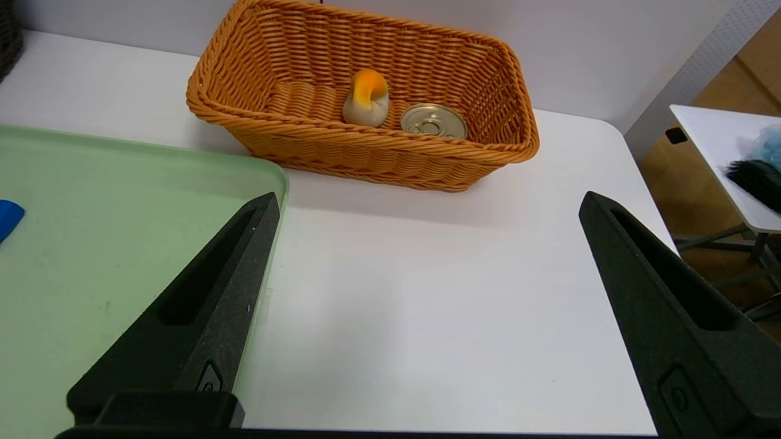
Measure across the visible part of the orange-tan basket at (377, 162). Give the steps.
Real size ≈ 29.6 cm
Opposite edges: (196, 66), (537, 128)
Apparent size = √((537 − 196)² + (128 − 66)²) = 347 px
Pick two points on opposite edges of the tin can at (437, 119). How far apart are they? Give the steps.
Real size ≈ 6.5 cm
Opposite edges: (402, 115), (465, 123)
Apparent size = √((465 − 402)² + (123 − 115)²) = 64 px
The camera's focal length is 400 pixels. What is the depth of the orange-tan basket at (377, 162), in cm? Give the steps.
Distance = focal length × real size ÷ apparent size = 400 × 29.6 ÷ 347 = 34.1 cm
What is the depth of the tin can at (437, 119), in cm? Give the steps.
Distance = focal length × real size ÷ apparent size = 400 × 6.5 ÷ 64 = 40.6 cm
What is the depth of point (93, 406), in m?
0.065
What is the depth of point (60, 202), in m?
0.329
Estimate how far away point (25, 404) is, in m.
0.240
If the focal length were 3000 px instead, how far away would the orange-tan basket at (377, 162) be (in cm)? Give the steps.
Distance = focal length × real size ÷ apparent size = 3000 × 29.6 ÷ 347 = 255.9 cm
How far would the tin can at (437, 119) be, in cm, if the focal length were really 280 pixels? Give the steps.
Distance = focal length × real size ÷ apparent size = 280 × 6.5 ÷ 64 = 28.4 cm
